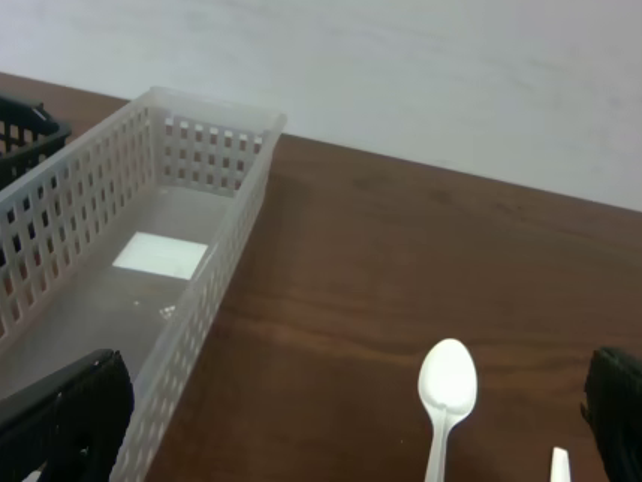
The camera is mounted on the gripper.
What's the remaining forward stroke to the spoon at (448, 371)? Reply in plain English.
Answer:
The gripper's remaining advance to be level with the spoon at (448, 371) is 17.7 centimeters.
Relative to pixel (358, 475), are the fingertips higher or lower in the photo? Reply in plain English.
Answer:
The fingertips are higher in the photo.
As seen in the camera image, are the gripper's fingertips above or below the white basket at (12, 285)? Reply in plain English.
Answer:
In the camera image, the gripper's fingertips are below the white basket at (12, 285).
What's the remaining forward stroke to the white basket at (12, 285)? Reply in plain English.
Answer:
The gripper's remaining advance to be level with the white basket at (12, 285) is 16.3 centimeters.
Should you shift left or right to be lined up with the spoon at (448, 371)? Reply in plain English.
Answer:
To grasp the spoon at (448, 371), the jaws have to slide right.
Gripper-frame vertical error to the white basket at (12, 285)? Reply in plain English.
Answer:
The up/down move of the end effector in its own frame that lines it up with the white basket at (12, 285) is 8.5 centimeters down.
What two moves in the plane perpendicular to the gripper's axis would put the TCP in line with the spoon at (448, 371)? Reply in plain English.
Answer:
To center the spoon at (448, 371) on the tool axis, the gripper moves 6.5 centimeters right and 16.0 centimeters down.
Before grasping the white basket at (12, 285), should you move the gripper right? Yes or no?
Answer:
no
